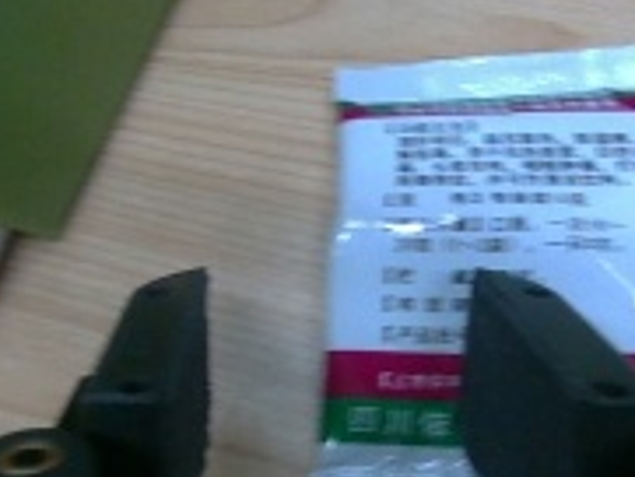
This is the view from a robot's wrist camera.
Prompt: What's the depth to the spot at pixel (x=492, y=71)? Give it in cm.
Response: The spot at pixel (x=492, y=71) sits about 14.7 cm away.

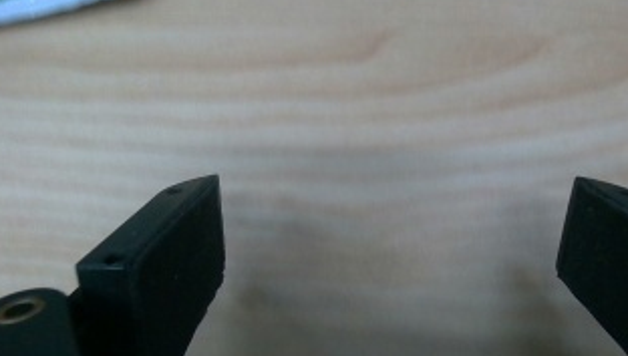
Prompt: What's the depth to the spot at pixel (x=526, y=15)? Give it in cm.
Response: The spot at pixel (x=526, y=15) sits about 14.5 cm away.

